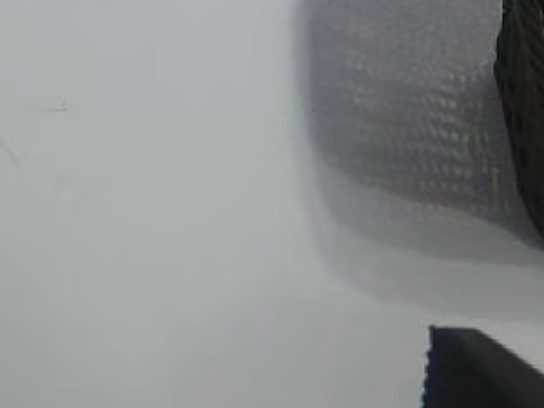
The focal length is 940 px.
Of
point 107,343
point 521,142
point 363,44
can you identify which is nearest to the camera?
point 107,343

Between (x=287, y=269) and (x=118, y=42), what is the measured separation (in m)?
0.157

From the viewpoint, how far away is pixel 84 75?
1.527ft

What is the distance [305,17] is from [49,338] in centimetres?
23.4

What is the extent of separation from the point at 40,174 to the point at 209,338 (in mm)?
112

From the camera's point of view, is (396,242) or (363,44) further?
(363,44)

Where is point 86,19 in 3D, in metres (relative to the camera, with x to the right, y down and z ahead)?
(-0.099, -0.099, 0.489)

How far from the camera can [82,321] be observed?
1.263 feet

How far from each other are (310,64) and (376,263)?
0.123m

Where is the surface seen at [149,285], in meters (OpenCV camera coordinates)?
(-0.053, 0.035, 0.400)

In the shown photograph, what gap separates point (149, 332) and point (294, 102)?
150 mm

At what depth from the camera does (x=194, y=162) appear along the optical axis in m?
0.444

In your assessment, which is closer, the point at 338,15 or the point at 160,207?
the point at 160,207

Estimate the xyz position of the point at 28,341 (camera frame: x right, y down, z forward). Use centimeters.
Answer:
(-9.9, 5.6, 37.6)

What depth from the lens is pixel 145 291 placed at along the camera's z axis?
1.307ft

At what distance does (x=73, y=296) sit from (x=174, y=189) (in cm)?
7.3

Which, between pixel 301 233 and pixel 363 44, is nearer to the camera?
pixel 301 233

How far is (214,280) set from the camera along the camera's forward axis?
1.334 feet

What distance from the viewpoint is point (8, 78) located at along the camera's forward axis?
45.6 cm

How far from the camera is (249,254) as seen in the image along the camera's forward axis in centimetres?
41.7

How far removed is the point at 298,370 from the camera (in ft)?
1.271

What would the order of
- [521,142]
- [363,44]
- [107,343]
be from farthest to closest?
[363,44] > [521,142] > [107,343]

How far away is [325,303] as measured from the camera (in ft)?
1.339
